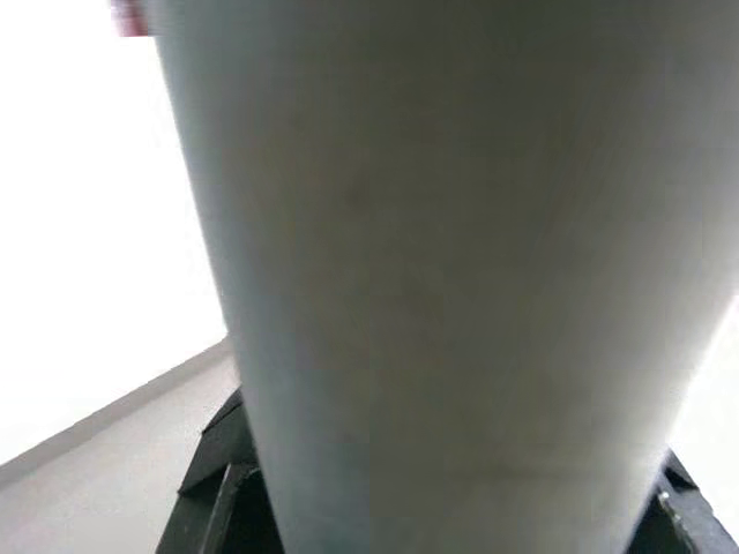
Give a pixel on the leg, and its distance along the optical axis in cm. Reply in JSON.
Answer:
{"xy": [438, 264], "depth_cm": 4.7}

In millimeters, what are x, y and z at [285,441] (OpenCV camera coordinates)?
(-12, 24, 65)

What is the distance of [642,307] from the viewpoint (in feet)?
0.163

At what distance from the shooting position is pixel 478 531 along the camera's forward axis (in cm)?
6.2

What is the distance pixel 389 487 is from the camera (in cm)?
6.1

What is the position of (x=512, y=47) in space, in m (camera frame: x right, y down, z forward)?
(0.013, -0.021, 0.043)

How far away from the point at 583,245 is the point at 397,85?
2.4 cm

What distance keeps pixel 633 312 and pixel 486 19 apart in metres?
0.034

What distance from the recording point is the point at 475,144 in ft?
0.147

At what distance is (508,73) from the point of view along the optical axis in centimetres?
4.3

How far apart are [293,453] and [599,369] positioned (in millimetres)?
41

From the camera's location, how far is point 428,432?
5.4 cm

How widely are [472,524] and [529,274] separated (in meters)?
0.036

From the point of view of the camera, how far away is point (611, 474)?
0.198ft

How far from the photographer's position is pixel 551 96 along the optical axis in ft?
0.143
